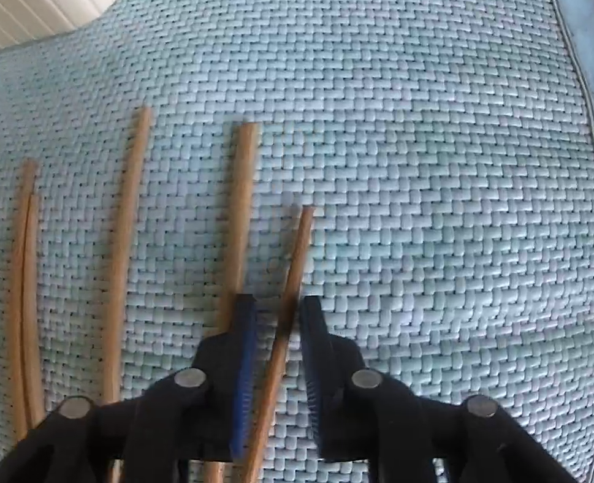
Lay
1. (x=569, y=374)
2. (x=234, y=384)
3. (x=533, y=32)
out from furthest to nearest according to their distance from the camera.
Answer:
(x=533, y=32) > (x=569, y=374) > (x=234, y=384)

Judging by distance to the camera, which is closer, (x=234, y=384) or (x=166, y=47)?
(x=234, y=384)

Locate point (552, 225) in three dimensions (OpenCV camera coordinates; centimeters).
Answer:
(10.6, -0.4, 13.0)

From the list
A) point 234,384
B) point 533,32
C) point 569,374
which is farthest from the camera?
point 533,32

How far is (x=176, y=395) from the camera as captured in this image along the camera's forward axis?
71 millimetres

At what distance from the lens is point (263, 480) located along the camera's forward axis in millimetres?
123

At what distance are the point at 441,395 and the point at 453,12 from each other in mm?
168

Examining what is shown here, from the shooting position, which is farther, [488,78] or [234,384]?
[488,78]

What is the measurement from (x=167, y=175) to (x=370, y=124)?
82 mm

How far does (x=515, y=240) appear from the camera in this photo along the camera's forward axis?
131mm

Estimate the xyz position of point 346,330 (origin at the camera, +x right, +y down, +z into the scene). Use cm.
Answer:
(1.7, 3.2, 13.0)

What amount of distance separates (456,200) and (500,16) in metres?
0.10

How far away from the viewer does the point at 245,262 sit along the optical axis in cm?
13.4

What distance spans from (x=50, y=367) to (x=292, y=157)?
5.38 inches

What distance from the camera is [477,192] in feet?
0.44

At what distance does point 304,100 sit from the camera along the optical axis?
0.465ft

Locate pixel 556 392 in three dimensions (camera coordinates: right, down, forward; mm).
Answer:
(109, 66, 121)

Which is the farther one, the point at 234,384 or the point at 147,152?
the point at 147,152

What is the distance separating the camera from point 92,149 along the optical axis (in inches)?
5.60

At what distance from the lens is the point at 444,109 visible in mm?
139

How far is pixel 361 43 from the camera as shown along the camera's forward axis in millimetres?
146

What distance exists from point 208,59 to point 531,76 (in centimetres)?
14.9

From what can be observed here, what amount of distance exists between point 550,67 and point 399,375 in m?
0.16
